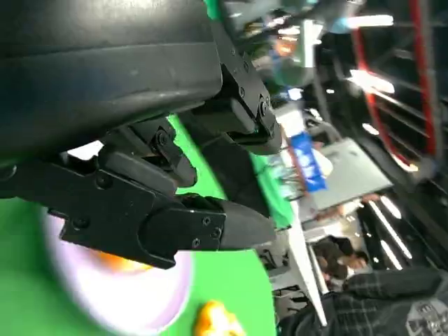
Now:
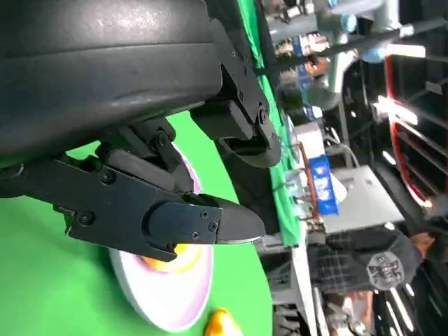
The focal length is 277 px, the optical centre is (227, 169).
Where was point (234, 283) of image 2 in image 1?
[225, 273]
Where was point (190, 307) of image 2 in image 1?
[170, 306]
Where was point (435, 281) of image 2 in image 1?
[429, 241]
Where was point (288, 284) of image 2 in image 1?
[287, 266]
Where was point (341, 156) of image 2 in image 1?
[324, 133]
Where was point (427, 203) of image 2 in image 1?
[412, 167]
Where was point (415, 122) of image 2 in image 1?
[391, 91]
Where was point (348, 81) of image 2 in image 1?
[320, 58]
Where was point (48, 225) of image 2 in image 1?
out of view
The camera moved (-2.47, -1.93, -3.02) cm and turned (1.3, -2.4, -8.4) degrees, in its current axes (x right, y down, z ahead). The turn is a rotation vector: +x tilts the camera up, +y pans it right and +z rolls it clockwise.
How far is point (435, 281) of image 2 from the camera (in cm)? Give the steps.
In image 1: (429, 241)
Lens distortion: small
Corrected for the turn = (429, 241) rotated by (-1.3, 2.4, 8.4) degrees = (435, 281)
Parallax in x = 435 - 435 = 0 px, too small to triangulate
Estimated depth: about 442.8 cm
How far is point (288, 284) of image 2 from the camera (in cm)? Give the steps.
In image 1: (287, 266)
Lens distortion: small
Corrected for the turn = (287, 266) rotated by (-1.3, 2.4, 8.4) degrees = (284, 283)
Parallax in x = 284 - 288 = -4 px, too small to triangulate
Estimated depth: about 128.6 cm
